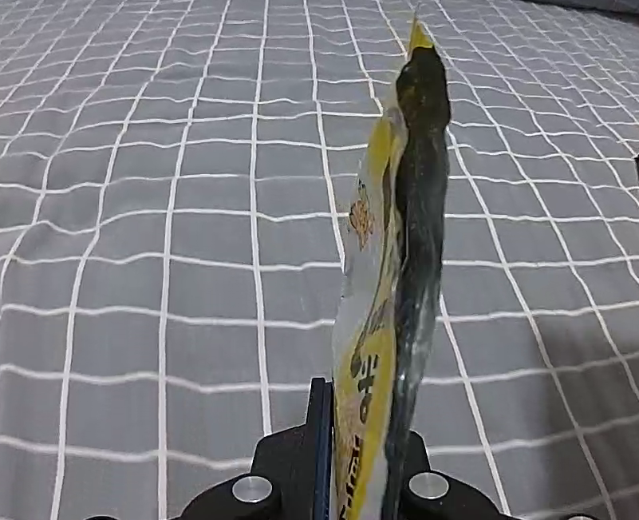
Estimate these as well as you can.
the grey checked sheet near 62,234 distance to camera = 10.4in.
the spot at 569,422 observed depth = 8.1in.
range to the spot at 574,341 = 9.5in.
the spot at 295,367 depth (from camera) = 8.9in.
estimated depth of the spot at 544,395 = 8.6in.
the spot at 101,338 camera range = 8.5in.
